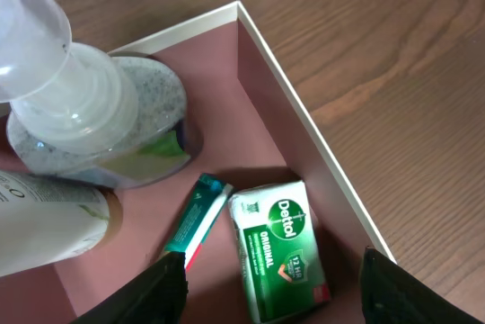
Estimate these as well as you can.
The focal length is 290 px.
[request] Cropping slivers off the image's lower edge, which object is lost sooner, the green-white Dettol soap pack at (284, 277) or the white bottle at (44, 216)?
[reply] The green-white Dettol soap pack
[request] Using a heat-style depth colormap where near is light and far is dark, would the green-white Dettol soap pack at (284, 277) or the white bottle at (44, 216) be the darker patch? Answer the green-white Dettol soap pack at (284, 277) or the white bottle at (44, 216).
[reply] The green-white Dettol soap pack
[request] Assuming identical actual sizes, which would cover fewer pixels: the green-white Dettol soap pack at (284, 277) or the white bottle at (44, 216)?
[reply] The green-white Dettol soap pack
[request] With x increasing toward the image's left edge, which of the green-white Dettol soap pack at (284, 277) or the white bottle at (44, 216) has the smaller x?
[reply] The green-white Dettol soap pack
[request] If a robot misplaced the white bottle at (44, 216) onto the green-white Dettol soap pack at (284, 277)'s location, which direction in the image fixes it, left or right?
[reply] Left
